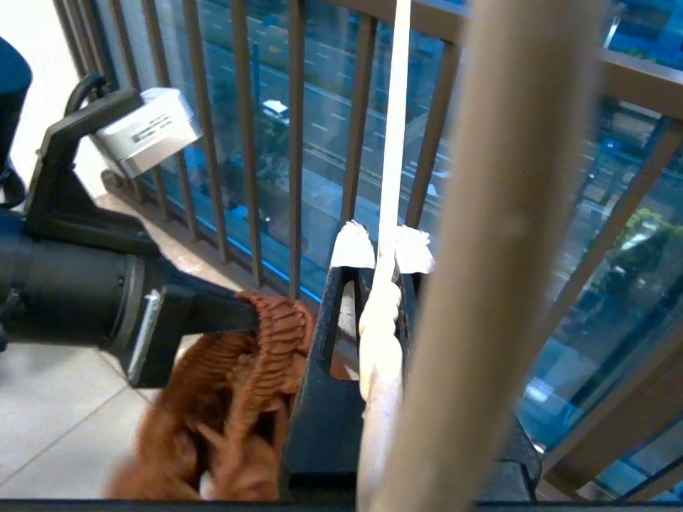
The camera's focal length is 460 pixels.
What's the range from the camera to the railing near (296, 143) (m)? 0.855 m
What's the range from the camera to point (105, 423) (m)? 1.301 m
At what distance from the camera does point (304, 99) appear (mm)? 790 mm
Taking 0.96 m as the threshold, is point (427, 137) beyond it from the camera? no
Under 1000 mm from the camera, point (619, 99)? yes
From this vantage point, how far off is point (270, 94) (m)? 0.839 m
